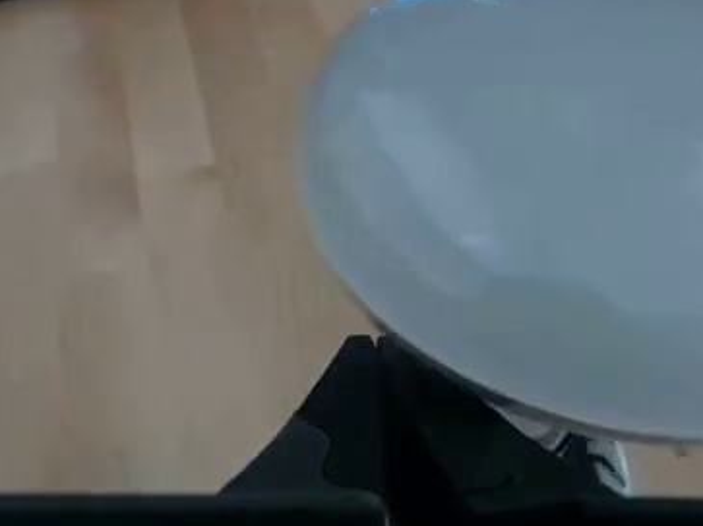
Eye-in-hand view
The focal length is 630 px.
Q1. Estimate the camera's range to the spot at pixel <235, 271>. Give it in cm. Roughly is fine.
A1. 29 cm

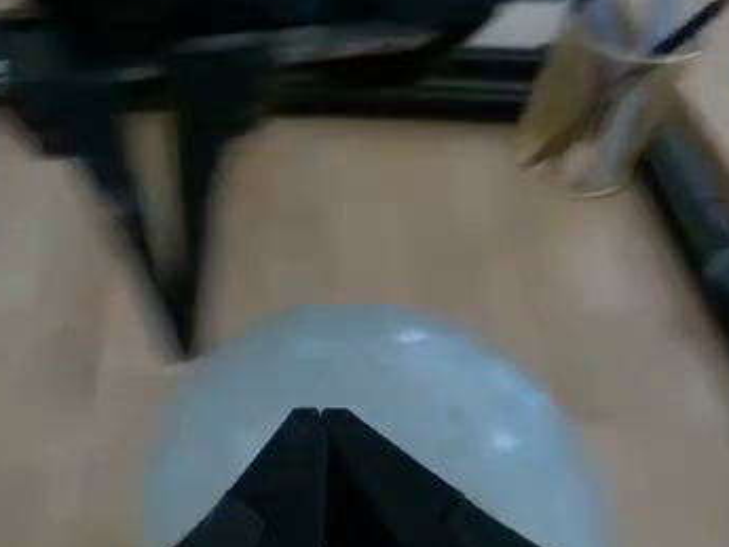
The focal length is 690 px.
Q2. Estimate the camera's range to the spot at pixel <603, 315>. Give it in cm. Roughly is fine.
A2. 41 cm

